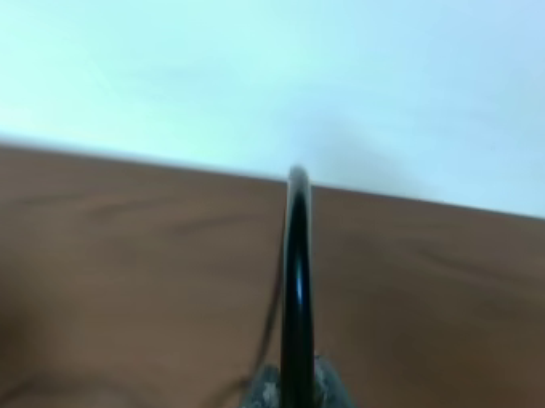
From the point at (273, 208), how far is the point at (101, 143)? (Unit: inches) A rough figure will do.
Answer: Around 9 in
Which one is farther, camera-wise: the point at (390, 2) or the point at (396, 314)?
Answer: The point at (396, 314)
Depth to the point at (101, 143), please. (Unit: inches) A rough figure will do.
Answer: Around 26 in
